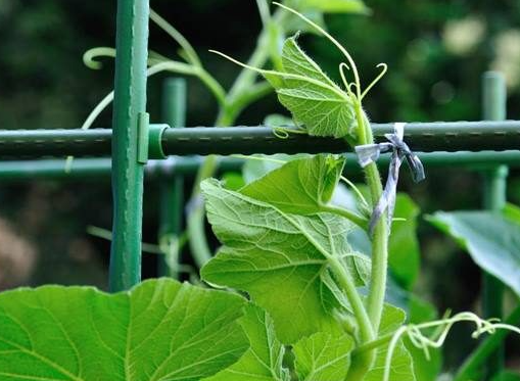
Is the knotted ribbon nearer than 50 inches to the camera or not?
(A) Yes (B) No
A
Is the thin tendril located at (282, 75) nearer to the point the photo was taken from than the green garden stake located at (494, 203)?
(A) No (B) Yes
B
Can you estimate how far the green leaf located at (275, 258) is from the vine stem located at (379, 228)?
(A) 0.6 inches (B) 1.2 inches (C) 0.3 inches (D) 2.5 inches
D
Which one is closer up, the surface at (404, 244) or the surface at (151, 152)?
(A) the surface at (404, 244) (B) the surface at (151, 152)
B
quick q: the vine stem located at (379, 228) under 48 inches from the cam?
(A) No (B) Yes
B
